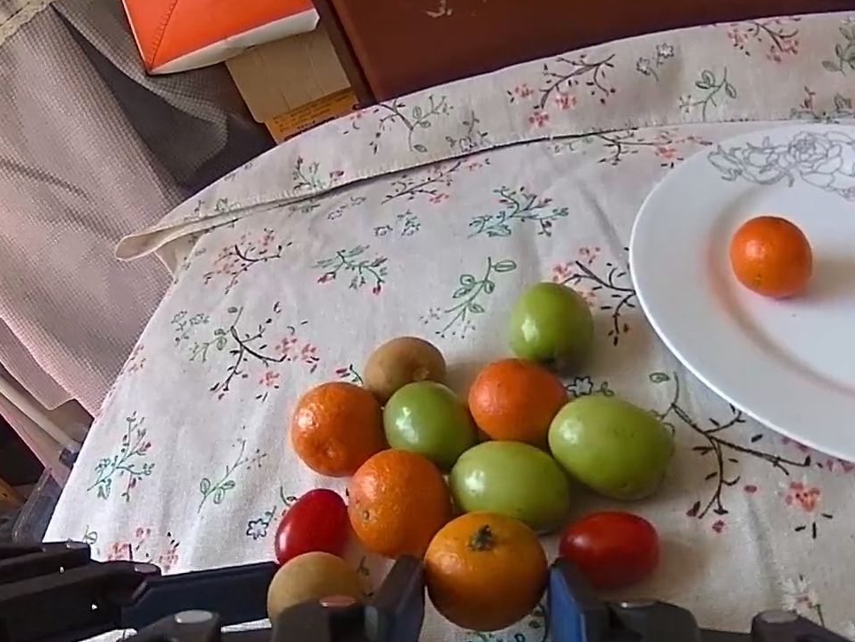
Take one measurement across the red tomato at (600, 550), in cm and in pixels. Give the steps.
Real size ≈ 2.7 cm
Endpoints: (559, 550), (659, 550)
Size in pixels = 659 - 559 = 100 px
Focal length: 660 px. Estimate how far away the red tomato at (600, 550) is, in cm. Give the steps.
Depth = focal length × real size / size in pixels = 660 × 2.7 / 100 = 17.8 cm
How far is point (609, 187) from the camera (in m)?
0.293
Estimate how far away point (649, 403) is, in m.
0.210
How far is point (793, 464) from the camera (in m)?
0.179
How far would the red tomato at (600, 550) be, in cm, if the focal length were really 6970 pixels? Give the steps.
Depth = focal length × real size / size in pixels = 6970 × 2.7 / 100 = 188.2 cm
